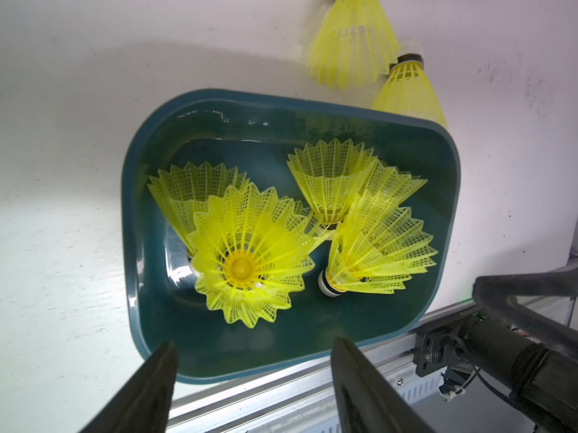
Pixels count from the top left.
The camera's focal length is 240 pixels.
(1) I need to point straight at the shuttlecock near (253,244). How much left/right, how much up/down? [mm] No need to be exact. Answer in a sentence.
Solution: Move 3 millimetres left and 2 millimetres up.
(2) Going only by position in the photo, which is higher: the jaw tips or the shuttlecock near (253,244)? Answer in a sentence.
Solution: In the photo, the shuttlecock near (253,244) appears higher than the jaw tips.
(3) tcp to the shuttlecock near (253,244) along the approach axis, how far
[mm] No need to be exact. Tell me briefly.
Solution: About 67 millimetres along the axis.
